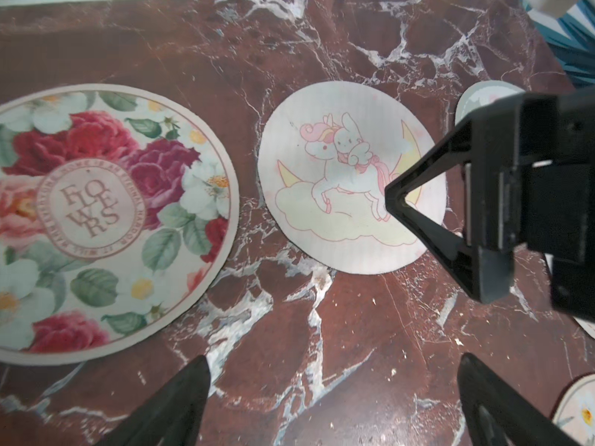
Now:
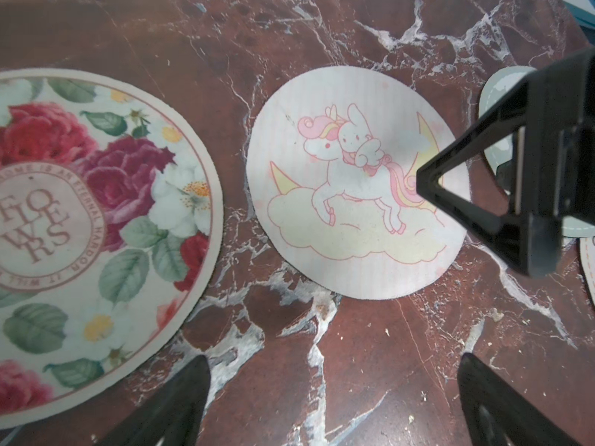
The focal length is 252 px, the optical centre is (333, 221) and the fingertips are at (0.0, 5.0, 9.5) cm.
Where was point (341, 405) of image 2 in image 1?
[335, 358]
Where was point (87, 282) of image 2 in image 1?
[132, 253]
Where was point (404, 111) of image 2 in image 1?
[390, 119]
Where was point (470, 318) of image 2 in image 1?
[445, 292]
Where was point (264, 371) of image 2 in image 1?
[273, 328]
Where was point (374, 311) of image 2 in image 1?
[363, 284]
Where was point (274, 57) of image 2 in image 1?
[280, 74]
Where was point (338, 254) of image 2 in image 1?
[333, 236]
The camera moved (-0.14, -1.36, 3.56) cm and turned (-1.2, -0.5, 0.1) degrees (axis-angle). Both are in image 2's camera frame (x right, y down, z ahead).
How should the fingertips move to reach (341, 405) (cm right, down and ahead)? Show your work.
Same point in image 1: (335, 358)
Lens distortion: small
Without the rotation = (335, 358) rotated by (1.2, 0.5, -0.1) degrees = (337, 351)
Disparity in y = 351 - 405 = -54 px
Pixels from centre = 351 - 221 = 130 px
Depth = (focal length * move down - pixels from centre * move ahead) / disparity = (252 * (-1.36) - 130 * 3.56) / (-54) = (-342.72 - 462.8) / (-54) = -805.52 / (-54) = 14.9 cm
Right of the camera ≈ 0.5 cm
Down from the camera ≈ 10.2 cm
From the fingertips = (right, down, depth) - fingertips = (0.5, 10.2, 14.9) - (0.0, 5.0, 9.5) = (0.5, 5.2, 5.4) cm
Is that point where the fingertips would close? no
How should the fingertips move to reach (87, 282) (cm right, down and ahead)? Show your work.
Same point in image 1: (132, 253)
Lens distortion: small
Without the rotation = (132, 253) rotated by (1.2, 0.5, -0.1) degrees = (136, 248)
Disparity in x = 136 - 87 = 49 px
Pixels from centre = 136 - 333 = -197 px
Depth = (focal length * move right - pixels from centre * move ahead) / disparity = (252 * (-0.14) - (-197) * 3.56) / 49 = (-35.28 - (-701.32)) / 49 = 666.04 / 49 = 13.6 cm
Right of the camera ≈ -13.3 cm
Down from the camera ≈ 3.1 cm
From the fingertips = (right, down, depth) - fingertips = (-13.3, 3.1, 13.6) - (0.0, 5.0, 9.5) = (-13.3, -1.9, 4.1) cm
Is that point where the fingertips would close? no
